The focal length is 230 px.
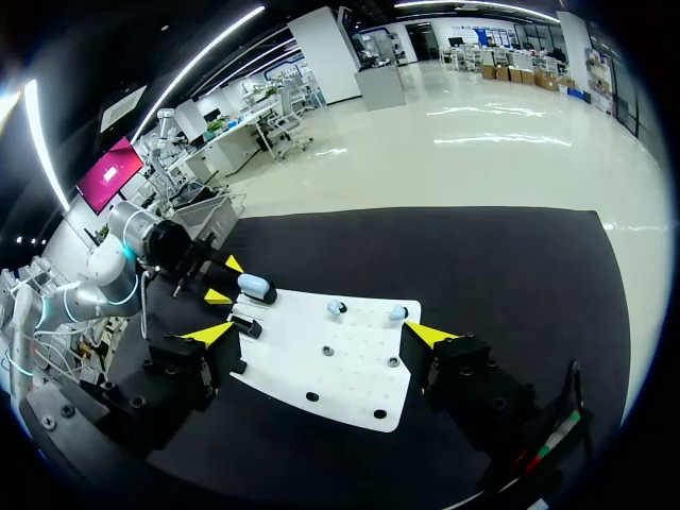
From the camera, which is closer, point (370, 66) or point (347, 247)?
point (347, 247)

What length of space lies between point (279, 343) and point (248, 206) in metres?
2.437

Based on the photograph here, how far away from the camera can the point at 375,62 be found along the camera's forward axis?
3.110 metres

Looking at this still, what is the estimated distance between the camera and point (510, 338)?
17.3 cm

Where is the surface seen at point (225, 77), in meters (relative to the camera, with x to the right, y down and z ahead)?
(-2.664, -4.493, 4.160)

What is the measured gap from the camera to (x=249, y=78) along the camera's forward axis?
4.459 meters

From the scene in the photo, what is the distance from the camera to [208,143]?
305.9 cm

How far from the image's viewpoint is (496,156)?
4.736ft

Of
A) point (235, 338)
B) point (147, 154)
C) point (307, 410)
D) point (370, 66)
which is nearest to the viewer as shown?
point (235, 338)

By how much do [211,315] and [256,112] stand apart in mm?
4206

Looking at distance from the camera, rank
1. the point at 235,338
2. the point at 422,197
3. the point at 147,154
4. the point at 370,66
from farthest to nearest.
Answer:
the point at 370,66 > the point at 147,154 > the point at 422,197 > the point at 235,338

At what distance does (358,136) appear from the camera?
2.690 meters

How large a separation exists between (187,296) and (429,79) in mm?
5649

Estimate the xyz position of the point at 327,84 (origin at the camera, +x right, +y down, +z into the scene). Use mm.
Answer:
(6, -3624, 4014)

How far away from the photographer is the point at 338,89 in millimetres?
4075

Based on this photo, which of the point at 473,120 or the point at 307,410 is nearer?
the point at 307,410

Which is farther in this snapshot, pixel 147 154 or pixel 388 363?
pixel 147 154

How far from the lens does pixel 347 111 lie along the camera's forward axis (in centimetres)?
377.4

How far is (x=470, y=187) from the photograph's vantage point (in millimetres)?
1355

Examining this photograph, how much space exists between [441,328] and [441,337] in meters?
0.162

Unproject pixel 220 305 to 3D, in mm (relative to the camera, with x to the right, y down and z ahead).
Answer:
(-203, 108, 383)

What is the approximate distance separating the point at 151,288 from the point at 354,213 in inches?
25.80

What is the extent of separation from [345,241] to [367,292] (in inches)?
4.23
